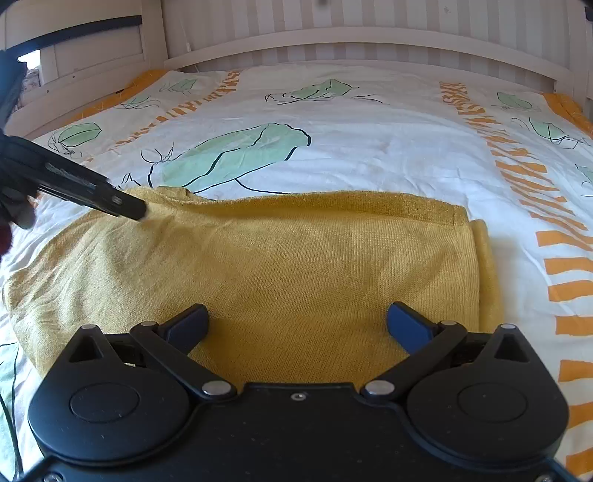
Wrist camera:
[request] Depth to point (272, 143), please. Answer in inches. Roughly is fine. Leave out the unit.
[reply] 16
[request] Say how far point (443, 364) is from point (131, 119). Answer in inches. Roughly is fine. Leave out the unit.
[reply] 38
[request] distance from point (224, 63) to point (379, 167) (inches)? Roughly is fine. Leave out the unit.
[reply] 46
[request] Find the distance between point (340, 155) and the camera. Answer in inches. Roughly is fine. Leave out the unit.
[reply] 13
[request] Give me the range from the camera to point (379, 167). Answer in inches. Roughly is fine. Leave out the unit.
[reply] 12
